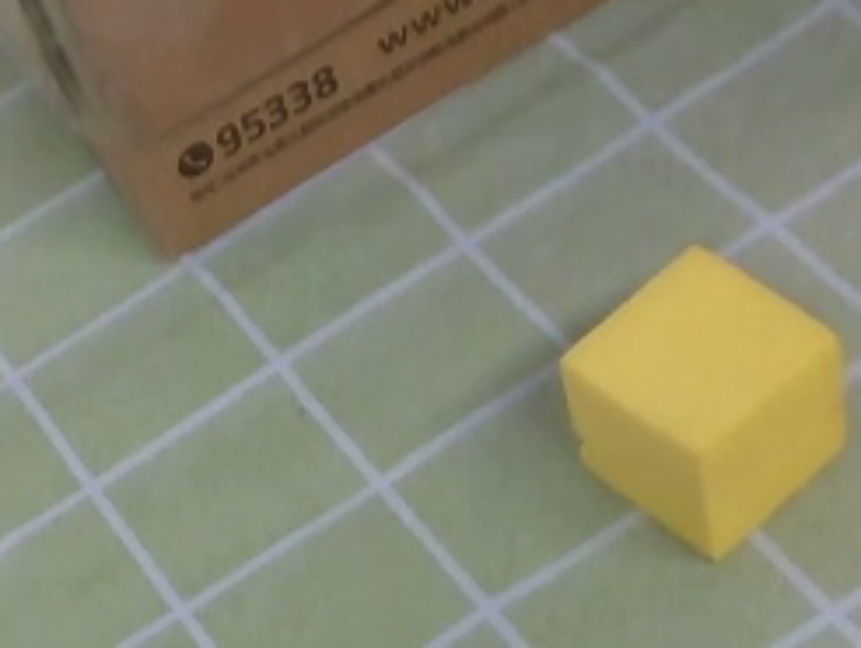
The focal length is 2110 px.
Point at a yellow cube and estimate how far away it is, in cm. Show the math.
Pixel: (712, 387)
Edge pixels: (611, 486), (802, 312)
Apparent span = √((802 - 611)² + (486 - 312)²) = 258 px
Actual span ≈ 4.9 cm
Depth = focal length × actual span / apparent span = 2110 × 4.9 / 258 = 40.1 cm
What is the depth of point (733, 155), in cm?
45.4
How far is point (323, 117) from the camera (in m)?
0.468
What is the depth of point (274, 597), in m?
0.428
